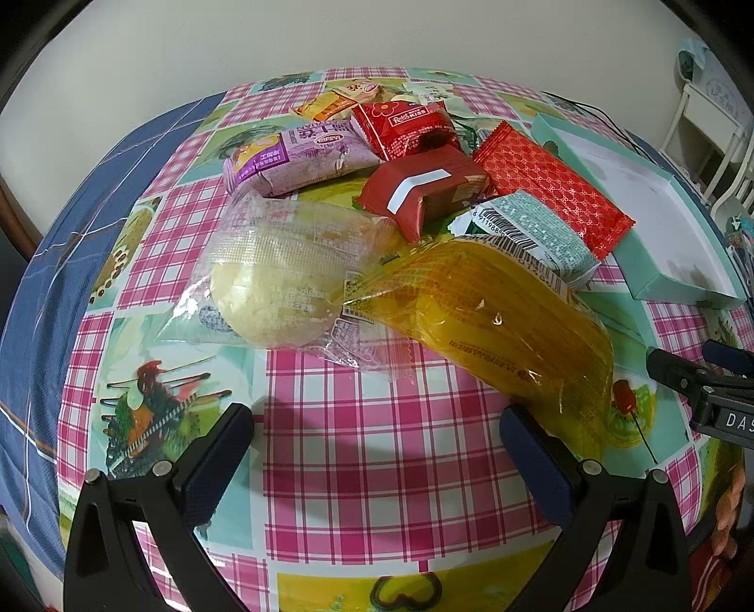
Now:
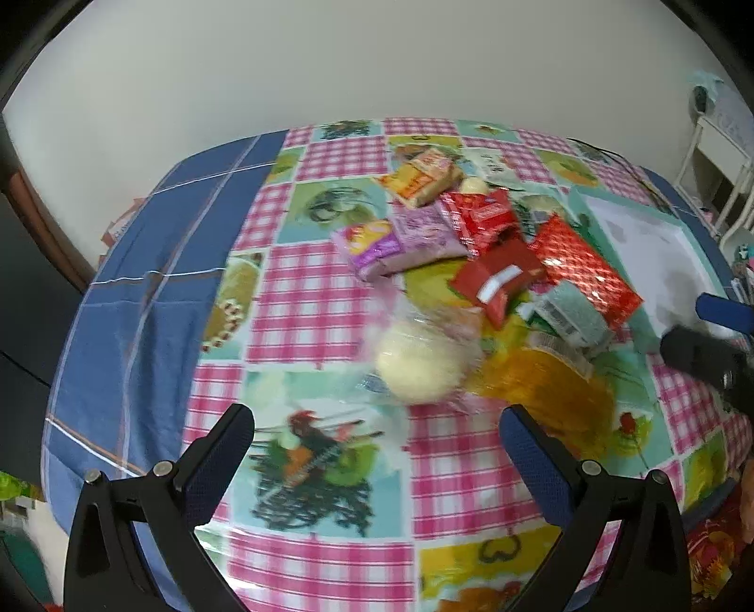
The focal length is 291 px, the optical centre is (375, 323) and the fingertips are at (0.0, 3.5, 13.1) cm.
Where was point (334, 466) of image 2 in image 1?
[173, 435]
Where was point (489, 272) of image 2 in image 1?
[403, 175]
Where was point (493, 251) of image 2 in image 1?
[413, 155]
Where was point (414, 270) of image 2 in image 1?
[312, 189]
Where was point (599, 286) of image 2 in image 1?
[570, 201]
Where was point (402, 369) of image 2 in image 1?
[228, 283]
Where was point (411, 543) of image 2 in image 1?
[264, 561]
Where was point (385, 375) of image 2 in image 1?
[216, 297]
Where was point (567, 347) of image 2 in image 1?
[521, 250]
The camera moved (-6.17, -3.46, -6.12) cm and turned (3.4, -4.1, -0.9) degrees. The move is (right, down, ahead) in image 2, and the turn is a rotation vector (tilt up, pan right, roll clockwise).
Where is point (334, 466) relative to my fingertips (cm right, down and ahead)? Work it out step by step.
Same point in image 1: (173, 435)
Lens distortion: too large to triangulate
Depth ~ 16.9 cm
Right of the camera ~ -2.6 cm
Down from the camera ~ 9.2 cm
Offset = (right, down, depth) - fingertips = (-2.6, 9.2, 16.9) - (0.0, 3.5, 13.1) = (-2.6, 5.7, 3.8) cm
Between the fingers? no
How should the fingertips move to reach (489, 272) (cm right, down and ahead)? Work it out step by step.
Same point in image 1: (403, 175)
Lens distortion: too large to triangulate
Depth ~ 21.1 cm
Right of the camera ~ 8.9 cm
Down from the camera ~ -4.0 cm
Offset = (right, down, depth) - fingertips = (8.9, -4.0, 21.1) - (0.0, 3.5, 13.1) = (8.9, -7.5, 8.0) cm
Between the fingers? no
